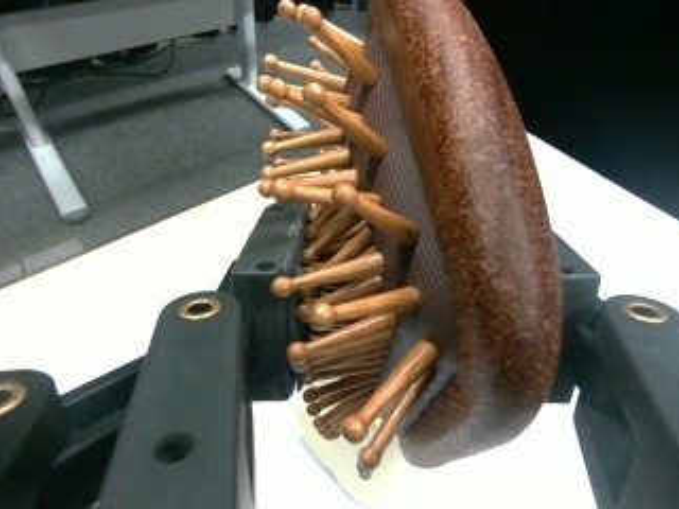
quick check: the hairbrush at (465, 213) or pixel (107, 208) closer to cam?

The hairbrush at (465, 213)

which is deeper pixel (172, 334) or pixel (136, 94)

Pixel (136, 94)

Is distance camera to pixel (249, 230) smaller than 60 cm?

Yes

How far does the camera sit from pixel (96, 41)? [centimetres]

140.8 cm

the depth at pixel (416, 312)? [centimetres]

8.1 cm

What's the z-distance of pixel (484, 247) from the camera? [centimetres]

6.4 cm

